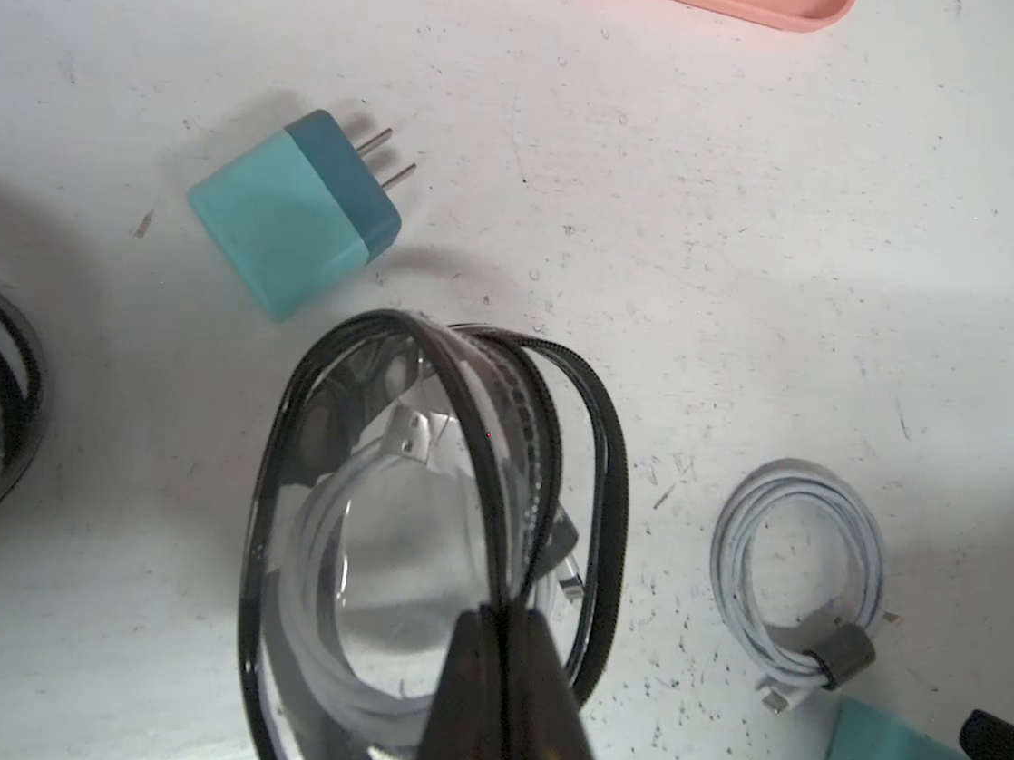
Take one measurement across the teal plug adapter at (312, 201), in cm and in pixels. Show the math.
Actual size ≈ 4.1 cm
Edge pixels: (270, 138), (357, 268)
Apparent size = √((357 - 270)² + (268 - 138)²) = 156 px
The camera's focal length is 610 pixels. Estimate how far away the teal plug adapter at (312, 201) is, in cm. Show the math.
Depth = focal length · actual size / apparent size = 610 · 4.1 / 156 = 16.0 cm
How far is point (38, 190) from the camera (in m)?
0.17
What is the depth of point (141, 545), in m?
0.17
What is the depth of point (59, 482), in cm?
16.3
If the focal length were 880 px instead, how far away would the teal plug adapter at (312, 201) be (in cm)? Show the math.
Depth = focal length · actual size / apparent size = 880 · 4.1 / 156 = 23.1 cm
